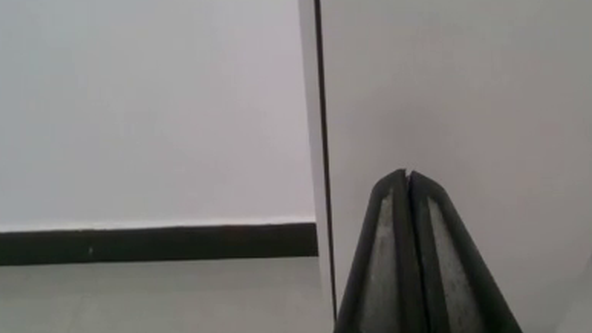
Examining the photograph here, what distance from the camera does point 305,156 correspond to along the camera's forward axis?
2.635 ft

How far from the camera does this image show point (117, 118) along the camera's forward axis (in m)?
0.780

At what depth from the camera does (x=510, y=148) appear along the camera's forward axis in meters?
0.405

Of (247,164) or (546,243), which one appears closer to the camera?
(546,243)

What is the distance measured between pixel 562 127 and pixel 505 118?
51mm

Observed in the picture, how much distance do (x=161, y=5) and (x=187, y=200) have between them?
322mm

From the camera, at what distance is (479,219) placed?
45.4 centimetres

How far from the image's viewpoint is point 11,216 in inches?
35.70

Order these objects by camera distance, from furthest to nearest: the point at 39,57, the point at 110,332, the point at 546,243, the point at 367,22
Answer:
the point at 110,332 > the point at 39,57 > the point at 546,243 > the point at 367,22

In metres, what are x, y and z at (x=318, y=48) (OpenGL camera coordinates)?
(0.017, 0.082, -0.359)

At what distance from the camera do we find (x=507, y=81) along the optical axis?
36.8 cm

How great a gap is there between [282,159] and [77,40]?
318 mm

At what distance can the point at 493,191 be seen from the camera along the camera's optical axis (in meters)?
0.433

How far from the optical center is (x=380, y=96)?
38.1 cm

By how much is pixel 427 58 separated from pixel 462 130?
0.238ft

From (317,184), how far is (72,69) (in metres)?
0.470

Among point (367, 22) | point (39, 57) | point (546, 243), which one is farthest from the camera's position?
point (39, 57)

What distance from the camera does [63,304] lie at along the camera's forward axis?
895 millimetres

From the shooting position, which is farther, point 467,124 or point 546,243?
point 546,243

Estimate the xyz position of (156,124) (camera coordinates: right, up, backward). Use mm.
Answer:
(-201, 60, -783)

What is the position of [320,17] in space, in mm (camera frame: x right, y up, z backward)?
(18, 99, -345)

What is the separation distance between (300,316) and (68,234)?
428mm
